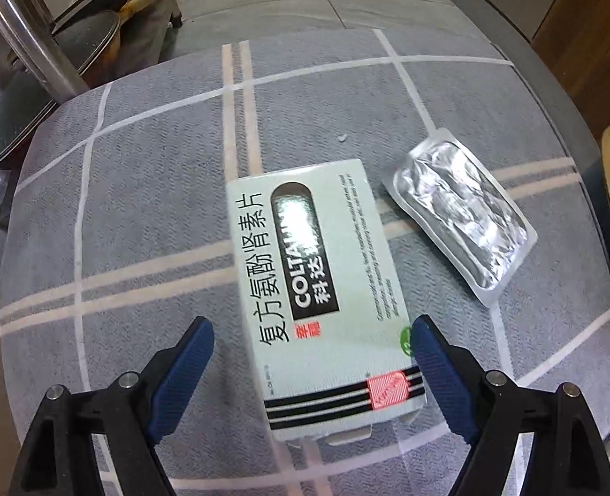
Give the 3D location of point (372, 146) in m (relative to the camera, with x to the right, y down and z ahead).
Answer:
(0.040, -0.061, 0.164)

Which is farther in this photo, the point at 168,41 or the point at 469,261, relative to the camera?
the point at 168,41

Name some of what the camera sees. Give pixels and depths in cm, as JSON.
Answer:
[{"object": "medicine box", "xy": [316, 286], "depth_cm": 12.3}, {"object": "blister pack", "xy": [457, 217], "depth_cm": 14.5}]

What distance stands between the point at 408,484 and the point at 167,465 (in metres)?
0.13

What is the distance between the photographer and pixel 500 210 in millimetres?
145

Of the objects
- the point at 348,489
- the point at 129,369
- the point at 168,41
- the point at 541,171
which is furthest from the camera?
the point at 168,41

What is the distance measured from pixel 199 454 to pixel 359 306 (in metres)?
0.12

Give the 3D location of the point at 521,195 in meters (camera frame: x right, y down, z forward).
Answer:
(0.144, -0.035, 0.151)

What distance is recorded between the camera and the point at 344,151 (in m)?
0.16

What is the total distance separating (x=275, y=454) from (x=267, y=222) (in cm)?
11.7

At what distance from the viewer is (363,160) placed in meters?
0.16

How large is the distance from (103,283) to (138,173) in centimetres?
7.4

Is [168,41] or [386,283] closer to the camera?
[386,283]

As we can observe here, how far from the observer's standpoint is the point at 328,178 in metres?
0.14

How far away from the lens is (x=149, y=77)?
188 millimetres

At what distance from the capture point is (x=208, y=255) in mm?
148

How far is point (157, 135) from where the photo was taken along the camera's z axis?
0.559ft

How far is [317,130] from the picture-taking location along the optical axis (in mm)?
168
